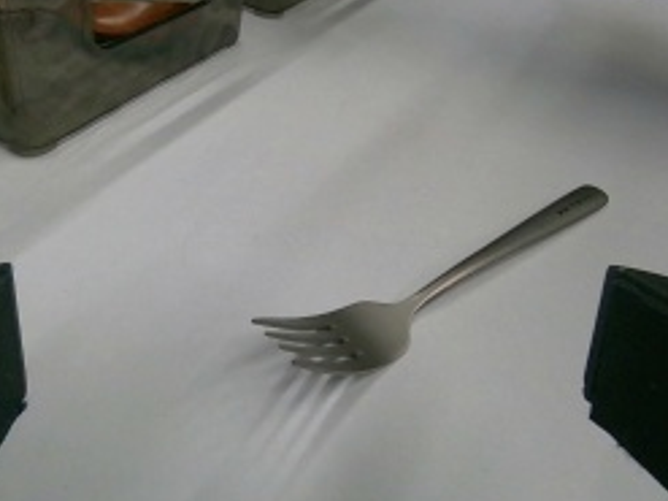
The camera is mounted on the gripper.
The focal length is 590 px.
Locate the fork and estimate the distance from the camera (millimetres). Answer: column 409, row 315, 196 millimetres
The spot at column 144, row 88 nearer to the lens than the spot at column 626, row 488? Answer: no
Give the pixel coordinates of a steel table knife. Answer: no steel table knife in this image
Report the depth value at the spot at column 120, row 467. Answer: 140 millimetres
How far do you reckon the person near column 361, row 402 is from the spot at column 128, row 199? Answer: no person visible
